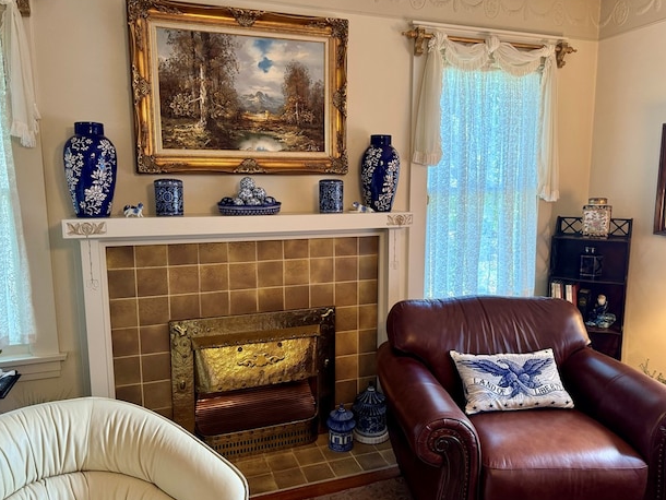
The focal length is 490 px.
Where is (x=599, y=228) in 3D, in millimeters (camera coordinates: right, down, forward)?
(1594, -127, 2909)

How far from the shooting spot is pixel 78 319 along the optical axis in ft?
7.79

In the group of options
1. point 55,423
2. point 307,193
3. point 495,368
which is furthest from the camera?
point 307,193

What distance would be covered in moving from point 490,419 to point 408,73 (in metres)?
1.87

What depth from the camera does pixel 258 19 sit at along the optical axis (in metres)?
2.45

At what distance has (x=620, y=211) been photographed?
308cm

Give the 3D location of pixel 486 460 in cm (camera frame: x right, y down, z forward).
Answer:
(55, 75, 174)

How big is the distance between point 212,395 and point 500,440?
1497 millimetres

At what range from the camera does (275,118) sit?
2559 millimetres

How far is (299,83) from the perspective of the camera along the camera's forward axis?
2579mm

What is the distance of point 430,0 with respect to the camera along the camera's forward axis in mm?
2750

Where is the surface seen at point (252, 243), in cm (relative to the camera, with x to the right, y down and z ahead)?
(-42, -3, 256)

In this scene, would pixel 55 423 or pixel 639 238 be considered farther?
pixel 639 238

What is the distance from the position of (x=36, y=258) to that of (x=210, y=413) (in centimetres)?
114

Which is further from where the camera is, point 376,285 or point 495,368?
point 376,285

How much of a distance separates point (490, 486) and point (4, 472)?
1556 mm

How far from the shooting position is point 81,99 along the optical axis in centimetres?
227

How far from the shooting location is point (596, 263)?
301 cm

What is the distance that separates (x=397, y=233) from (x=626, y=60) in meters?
1.81

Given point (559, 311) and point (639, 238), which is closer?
point (559, 311)

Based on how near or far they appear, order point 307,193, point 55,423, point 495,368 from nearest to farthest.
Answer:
1. point 55,423
2. point 495,368
3. point 307,193

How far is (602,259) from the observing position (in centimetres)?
304

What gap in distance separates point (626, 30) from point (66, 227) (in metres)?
3.32
